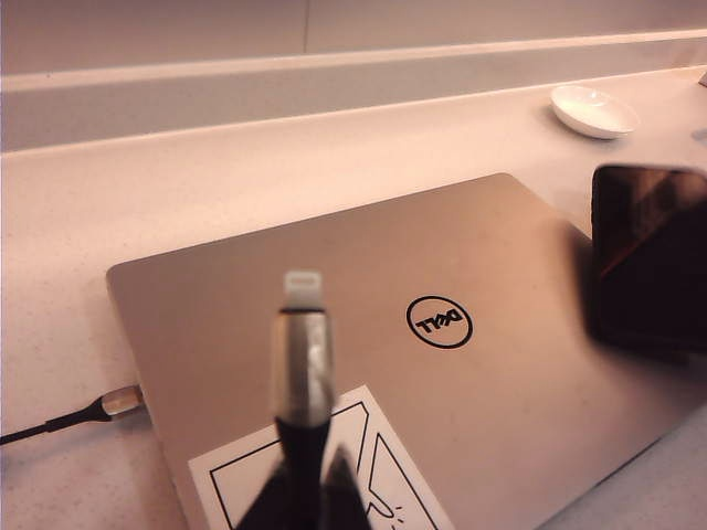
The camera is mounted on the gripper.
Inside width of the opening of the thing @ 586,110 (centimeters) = 9.2
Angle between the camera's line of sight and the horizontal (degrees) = 44
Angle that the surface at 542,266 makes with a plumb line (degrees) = 89
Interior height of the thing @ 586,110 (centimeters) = 1.3
